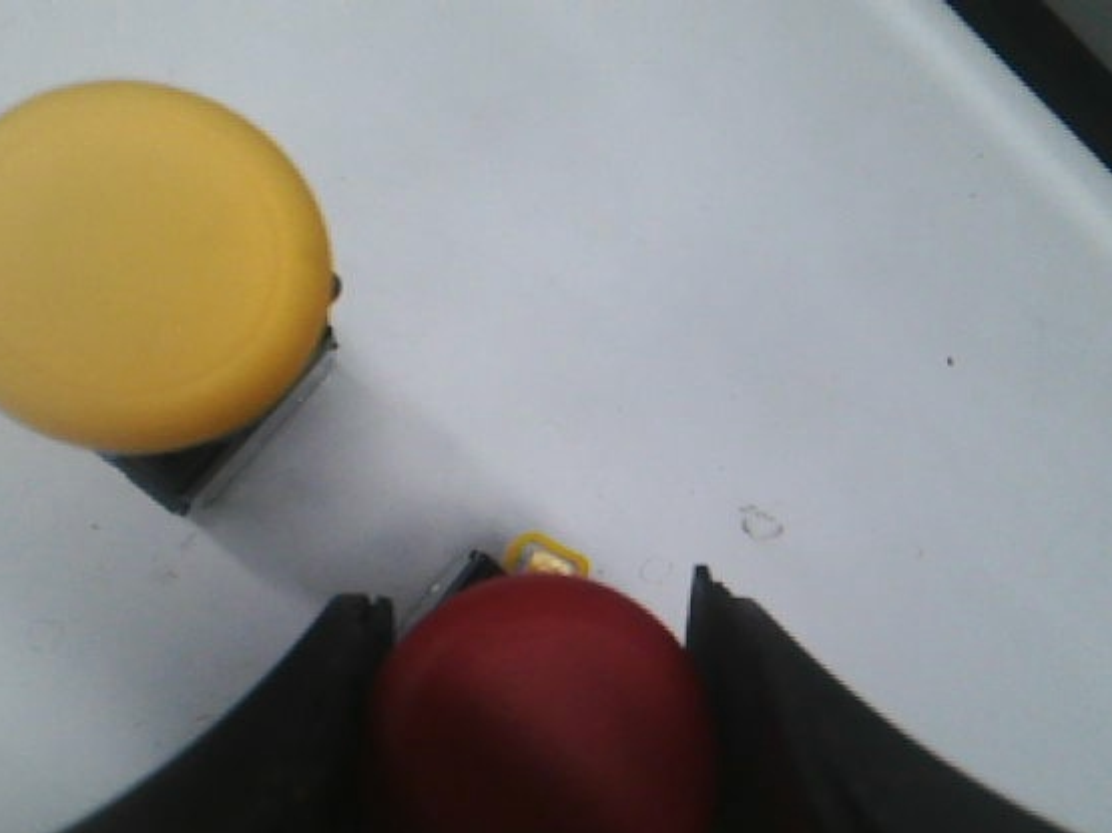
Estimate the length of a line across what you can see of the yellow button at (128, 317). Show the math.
Actual span ≈ 3.7 cm
Opposite edges: (128, 83), (128, 452)
Apparent span = 452 − 83 = 369 px
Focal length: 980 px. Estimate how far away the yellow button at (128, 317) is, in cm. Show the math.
Depth = focal length × actual span / apparent span = 980 × 3.7 / 369 = 9.8 cm
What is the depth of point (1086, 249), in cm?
22.0
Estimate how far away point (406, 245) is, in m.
0.182
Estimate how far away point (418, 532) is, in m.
0.176
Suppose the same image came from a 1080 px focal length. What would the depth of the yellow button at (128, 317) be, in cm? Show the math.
Depth = focal length × actual span / apparent span = 1080 × 3.7 / 369 = 10.8 cm
